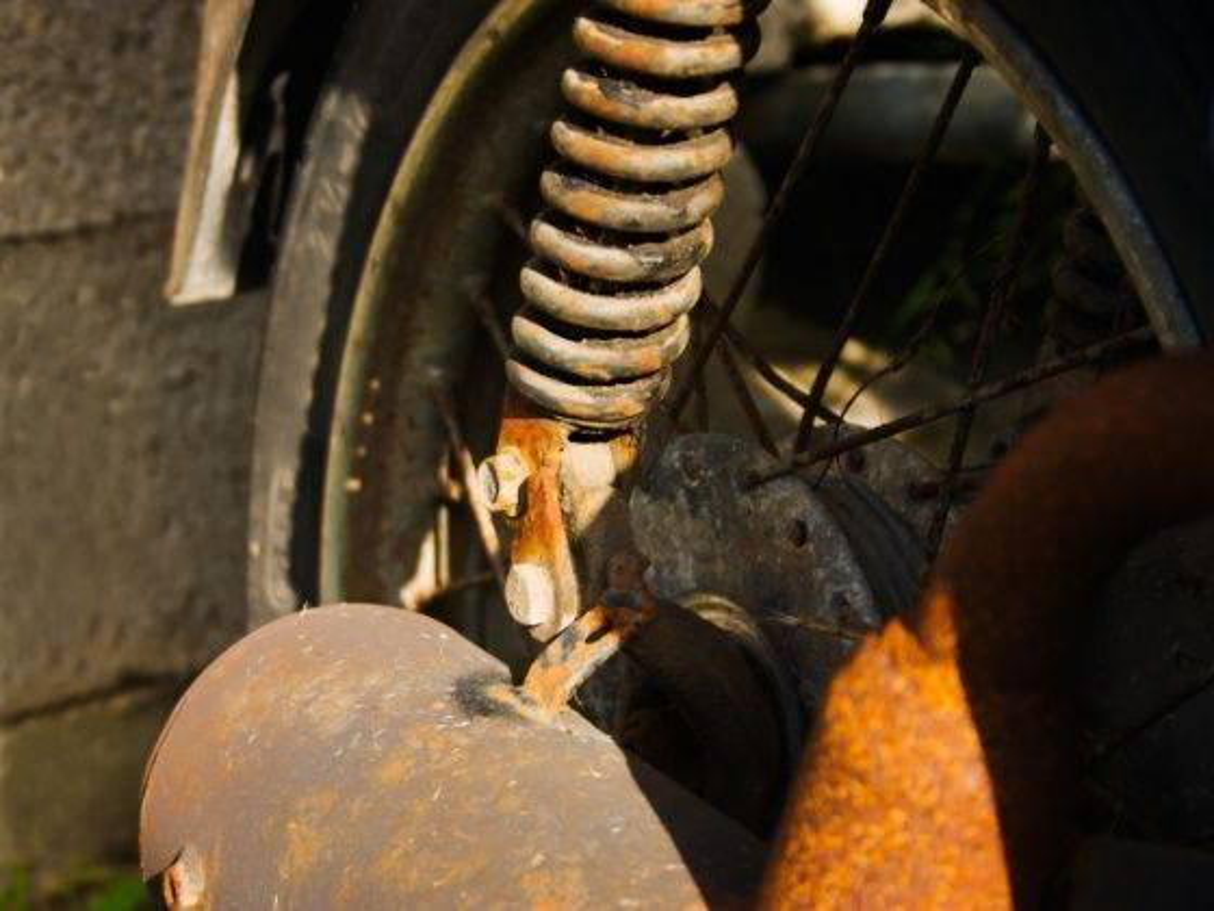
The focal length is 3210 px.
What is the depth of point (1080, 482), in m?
0.856
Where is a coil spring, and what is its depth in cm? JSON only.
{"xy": [1089, 287], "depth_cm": 122.5}
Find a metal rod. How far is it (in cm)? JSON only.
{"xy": [989, 332], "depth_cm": 113.3}
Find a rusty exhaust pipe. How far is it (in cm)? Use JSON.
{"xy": [410, 788], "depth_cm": 102.4}
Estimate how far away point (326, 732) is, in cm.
106.5
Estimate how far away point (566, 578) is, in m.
1.125
